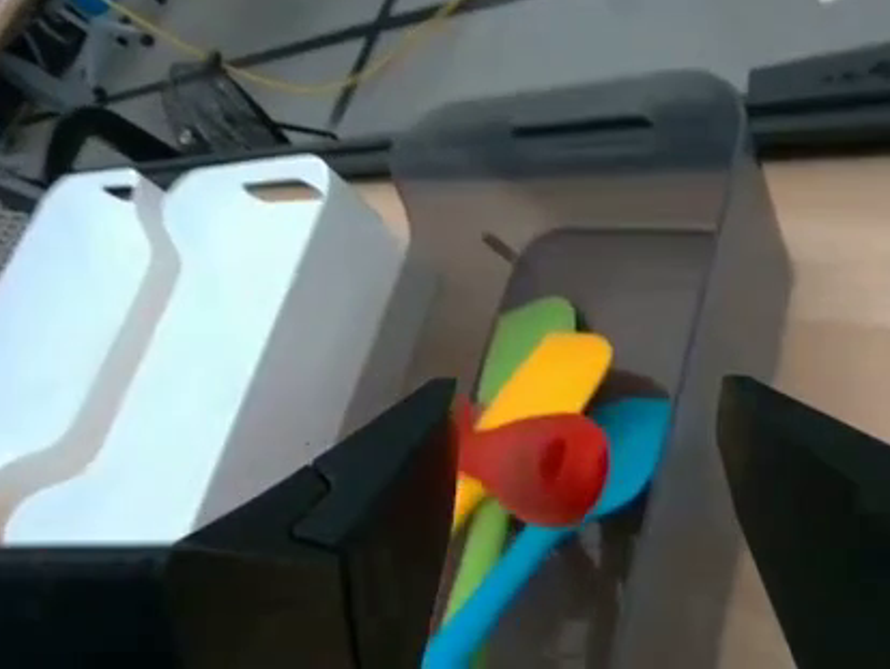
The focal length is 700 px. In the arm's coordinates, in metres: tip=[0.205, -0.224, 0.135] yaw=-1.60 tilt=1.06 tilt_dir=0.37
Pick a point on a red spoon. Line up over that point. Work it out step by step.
Red spoon: pixel (547, 493)
Where the gripper would land: (821, 558)
Gap right in the image ~ -0.045 m
Gap up in the image ~ 0.008 m
Image right, in the arm's axes = (cos(yaw), sin(yaw)) = (cos(-1.60), sin(-1.60)) = (-0.029, -1.000)
Image up, in the arm's axes = (-sin(yaw), cos(yaw)) = (1.000, -0.029)
Move = gap right * image right + gap up * image up = -0.045 * (-0.029, -1.000) + 0.008 * (1.000, -0.029) = (0.009, 0.045) m
Target = tip + move = (0.205, -0.224) + (0.009, 0.045) = (0.214, -0.179) m
Length of the move = sqrt(0.009**2 + 0.045**2) = 0.046 m
Lined up before moving (within 0.02 m)? 0.046 >= 0.02, so no
